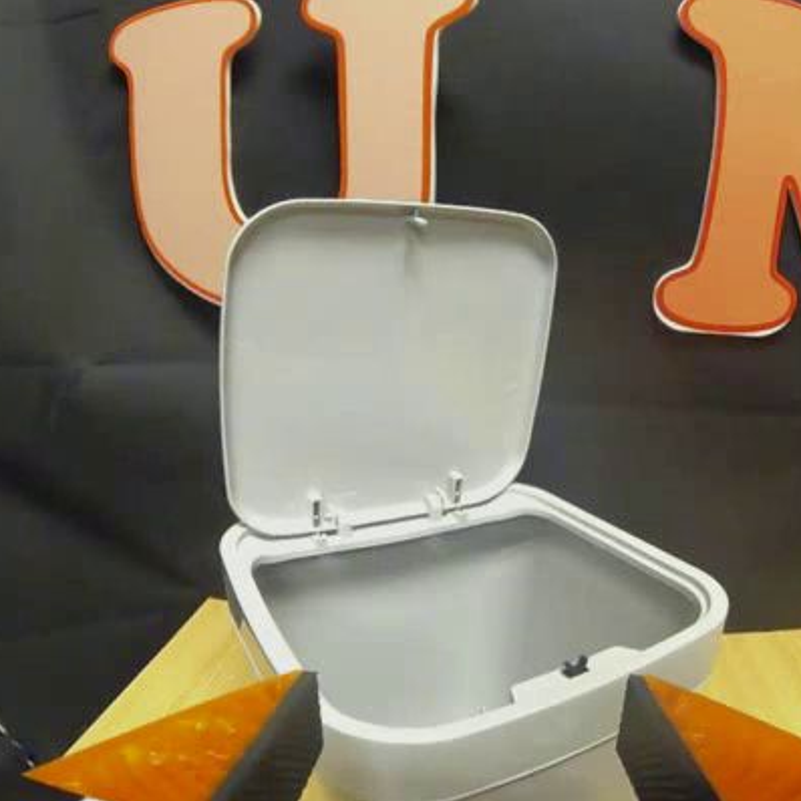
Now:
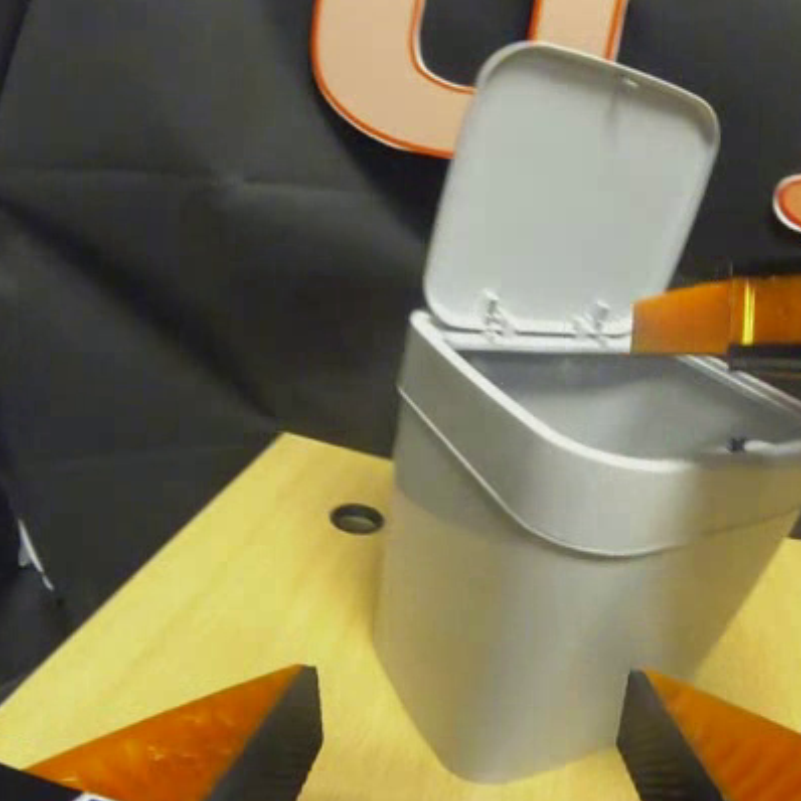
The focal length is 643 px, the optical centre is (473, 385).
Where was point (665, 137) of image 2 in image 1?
[485, 269]
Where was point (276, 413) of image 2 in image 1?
[194, 581]
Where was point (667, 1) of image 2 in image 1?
[485, 86]
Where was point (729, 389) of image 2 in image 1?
[610, 554]
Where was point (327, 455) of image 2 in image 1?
hidden
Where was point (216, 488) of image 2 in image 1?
[151, 655]
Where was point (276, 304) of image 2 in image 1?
[157, 479]
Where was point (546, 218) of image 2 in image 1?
[357, 394]
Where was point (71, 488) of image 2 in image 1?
[13, 665]
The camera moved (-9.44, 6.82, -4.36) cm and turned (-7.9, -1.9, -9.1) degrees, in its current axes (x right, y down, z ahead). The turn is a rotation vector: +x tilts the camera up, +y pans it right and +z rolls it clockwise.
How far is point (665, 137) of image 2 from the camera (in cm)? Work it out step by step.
In image 1: (485, 269)
Lens distortion: too large to triangulate
Depth by eye ≈ 39.7 cm
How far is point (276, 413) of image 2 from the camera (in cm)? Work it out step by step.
In image 1: (194, 581)
Lens distortion: too large to triangulate
Depth by eye ≈ 72.1 cm
